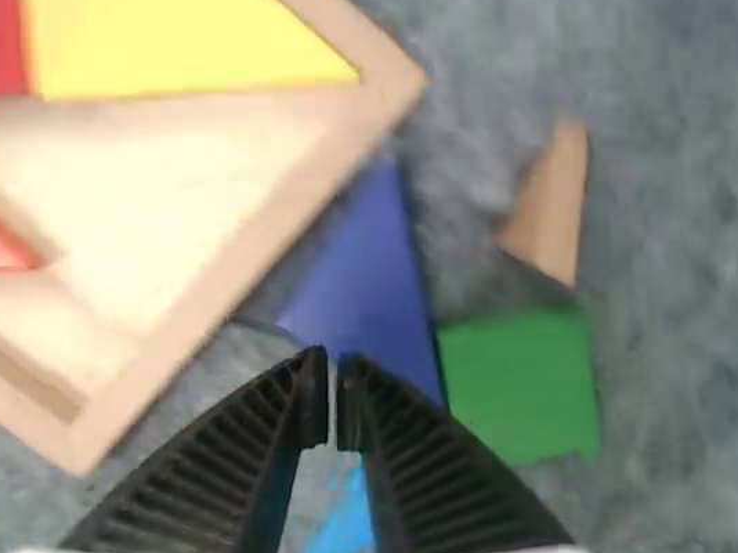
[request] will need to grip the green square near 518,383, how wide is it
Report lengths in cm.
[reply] Approximately 3.5 cm.
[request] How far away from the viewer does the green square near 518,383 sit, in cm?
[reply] Approximately 15.0 cm.
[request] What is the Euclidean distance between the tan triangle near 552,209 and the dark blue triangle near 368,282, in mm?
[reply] Approximately 45 mm.
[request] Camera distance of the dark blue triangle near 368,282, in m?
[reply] Approximately 0.145 m.
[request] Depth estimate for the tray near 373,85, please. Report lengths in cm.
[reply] Approximately 14.2 cm.
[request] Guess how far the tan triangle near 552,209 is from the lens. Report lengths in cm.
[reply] Approximately 14.2 cm.
